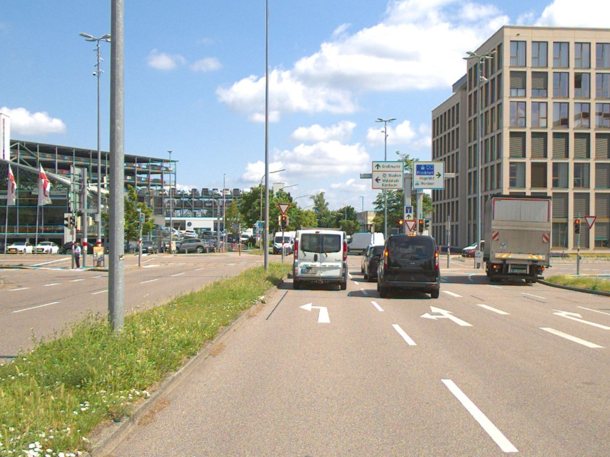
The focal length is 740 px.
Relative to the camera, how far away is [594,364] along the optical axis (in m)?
9.64

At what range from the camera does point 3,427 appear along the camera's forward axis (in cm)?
535

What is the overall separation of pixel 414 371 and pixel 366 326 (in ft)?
16.5

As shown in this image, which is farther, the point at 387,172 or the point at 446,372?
the point at 387,172

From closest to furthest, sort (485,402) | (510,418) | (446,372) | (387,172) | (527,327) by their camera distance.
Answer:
1. (510,418)
2. (485,402)
3. (446,372)
4. (527,327)
5. (387,172)

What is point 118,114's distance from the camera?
30.1ft

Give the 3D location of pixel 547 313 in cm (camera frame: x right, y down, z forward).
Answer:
(593, 197, 1794)

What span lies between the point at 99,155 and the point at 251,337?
39.5 m

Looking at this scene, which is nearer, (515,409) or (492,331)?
(515,409)

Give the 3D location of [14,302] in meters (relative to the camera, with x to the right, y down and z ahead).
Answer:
(-8.01, 1.96, 20.89)

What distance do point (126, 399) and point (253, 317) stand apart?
361 inches

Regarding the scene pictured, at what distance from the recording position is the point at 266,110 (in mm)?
33245

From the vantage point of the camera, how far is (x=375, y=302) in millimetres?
20234

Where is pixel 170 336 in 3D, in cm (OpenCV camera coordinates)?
(-163, 124, 907)

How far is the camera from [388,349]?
10941 millimetres

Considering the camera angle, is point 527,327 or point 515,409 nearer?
point 515,409

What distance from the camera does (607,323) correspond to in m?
15.5

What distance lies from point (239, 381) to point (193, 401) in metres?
1.19

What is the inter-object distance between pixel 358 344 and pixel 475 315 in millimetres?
6221

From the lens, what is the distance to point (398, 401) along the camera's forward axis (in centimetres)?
725

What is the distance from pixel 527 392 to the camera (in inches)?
306

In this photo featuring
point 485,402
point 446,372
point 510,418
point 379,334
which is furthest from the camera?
point 379,334

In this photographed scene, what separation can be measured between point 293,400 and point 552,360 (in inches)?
175
